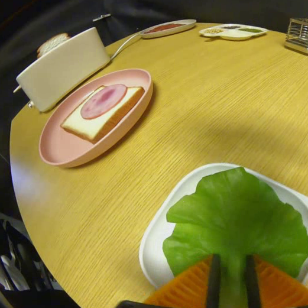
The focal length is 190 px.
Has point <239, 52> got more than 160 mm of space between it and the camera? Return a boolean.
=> True
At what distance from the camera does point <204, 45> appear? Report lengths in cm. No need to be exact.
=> 40 cm.
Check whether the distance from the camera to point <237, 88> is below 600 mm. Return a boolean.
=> True
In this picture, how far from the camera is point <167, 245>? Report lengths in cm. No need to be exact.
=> 15 cm.
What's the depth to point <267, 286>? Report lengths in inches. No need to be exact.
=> 3 in.
